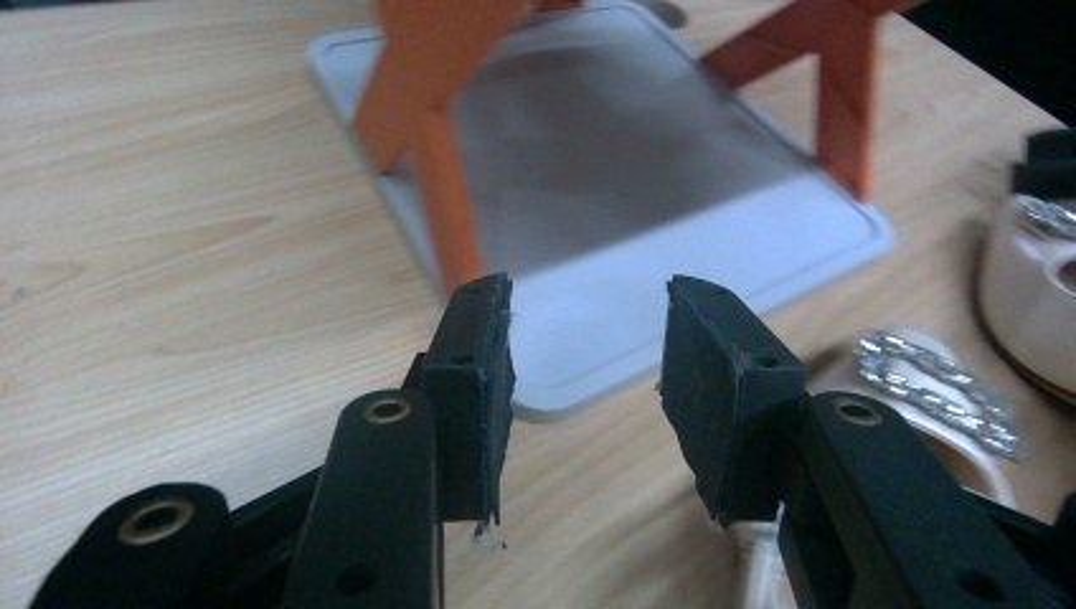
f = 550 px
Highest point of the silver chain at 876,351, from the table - 4.4 centimetres.
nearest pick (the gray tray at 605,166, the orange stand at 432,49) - The orange stand.
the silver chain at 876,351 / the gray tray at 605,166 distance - 15.5 centimetres.
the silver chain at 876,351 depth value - 20.9 centimetres.
